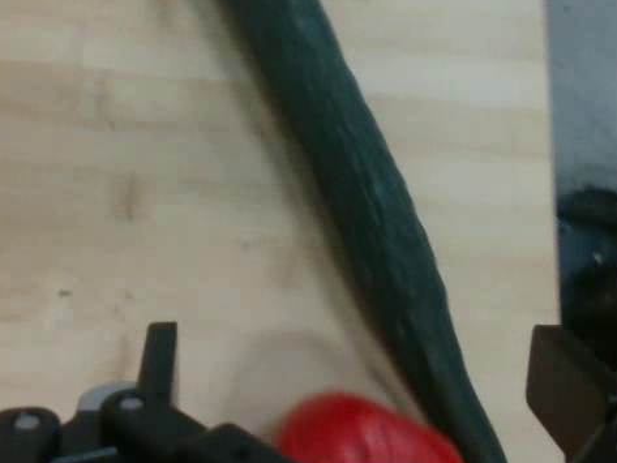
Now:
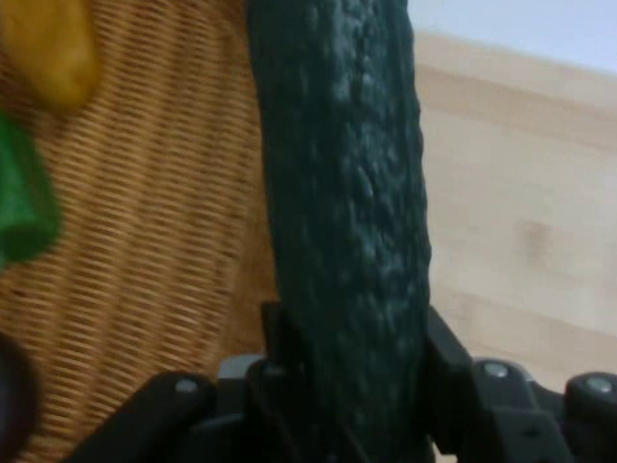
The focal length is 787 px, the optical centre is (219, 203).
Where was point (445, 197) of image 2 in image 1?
out of view
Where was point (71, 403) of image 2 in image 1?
out of view
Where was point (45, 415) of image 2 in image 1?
out of view
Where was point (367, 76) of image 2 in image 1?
out of view
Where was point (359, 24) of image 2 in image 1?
out of view
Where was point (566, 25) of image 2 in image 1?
out of view
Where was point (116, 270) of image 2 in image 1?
out of view
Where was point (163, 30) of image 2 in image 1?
out of view
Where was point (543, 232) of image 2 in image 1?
out of view
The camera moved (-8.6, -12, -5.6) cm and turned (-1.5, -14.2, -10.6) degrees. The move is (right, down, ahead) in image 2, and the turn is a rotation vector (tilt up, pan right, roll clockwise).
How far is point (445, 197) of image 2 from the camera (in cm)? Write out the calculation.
Same point in image 1: out of view, so can't triangulate
Depth by eye ≈ 43.4 cm
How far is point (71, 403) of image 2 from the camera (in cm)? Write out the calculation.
Same point in image 1: out of view, so can't triangulate
Depth by eye ≈ 42.4 cm
